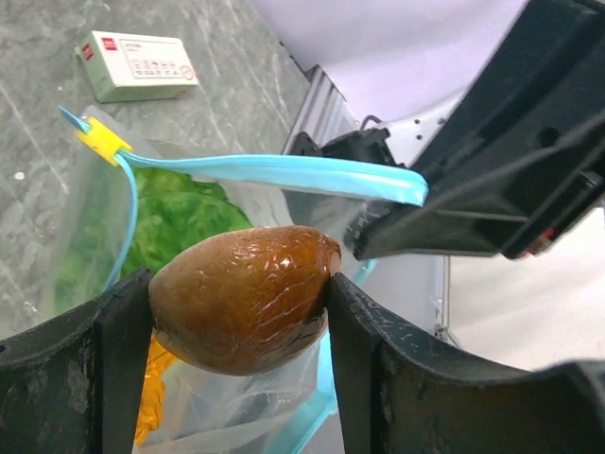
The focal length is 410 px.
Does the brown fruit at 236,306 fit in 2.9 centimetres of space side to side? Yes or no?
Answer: No
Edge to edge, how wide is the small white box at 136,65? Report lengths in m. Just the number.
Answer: 0.062
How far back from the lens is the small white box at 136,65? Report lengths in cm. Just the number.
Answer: 39.9
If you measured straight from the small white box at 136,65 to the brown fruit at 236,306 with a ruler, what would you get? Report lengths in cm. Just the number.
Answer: 35.2
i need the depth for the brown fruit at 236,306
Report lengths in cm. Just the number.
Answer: 12.1
